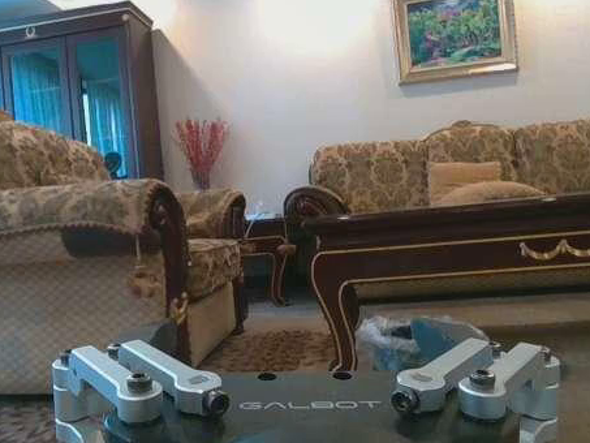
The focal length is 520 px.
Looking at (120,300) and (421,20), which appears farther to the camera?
(421,20)

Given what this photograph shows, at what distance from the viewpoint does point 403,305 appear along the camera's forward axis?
2.757 metres

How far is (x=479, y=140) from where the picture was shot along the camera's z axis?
340.1cm

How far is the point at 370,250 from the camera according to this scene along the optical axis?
62.70 inches

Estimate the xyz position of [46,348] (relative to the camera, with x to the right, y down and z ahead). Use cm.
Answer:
(-76.5, 39.3, 155.7)

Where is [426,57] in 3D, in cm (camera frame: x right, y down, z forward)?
(94.0, -116.4, 370.3)

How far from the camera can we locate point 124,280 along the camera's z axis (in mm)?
1530

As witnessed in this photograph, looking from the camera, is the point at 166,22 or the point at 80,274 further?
the point at 166,22

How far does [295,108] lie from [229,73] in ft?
1.886

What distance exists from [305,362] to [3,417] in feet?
3.260

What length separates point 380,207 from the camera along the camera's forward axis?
3.241m

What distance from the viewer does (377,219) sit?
1.534 m

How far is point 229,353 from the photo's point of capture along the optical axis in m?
2.092

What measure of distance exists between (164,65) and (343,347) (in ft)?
10.025

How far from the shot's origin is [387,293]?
109.56 inches

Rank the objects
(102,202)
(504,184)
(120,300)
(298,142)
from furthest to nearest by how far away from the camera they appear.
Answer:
(298,142)
(504,184)
(120,300)
(102,202)

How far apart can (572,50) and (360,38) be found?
56.61 inches

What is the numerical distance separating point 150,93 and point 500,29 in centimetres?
255.0

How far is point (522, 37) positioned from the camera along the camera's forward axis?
362.3 cm

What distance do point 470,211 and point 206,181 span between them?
8.208 ft

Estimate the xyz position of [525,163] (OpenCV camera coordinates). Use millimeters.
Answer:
(1464, -367, 3336)

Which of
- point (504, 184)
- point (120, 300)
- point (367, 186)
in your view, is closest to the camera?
point (120, 300)
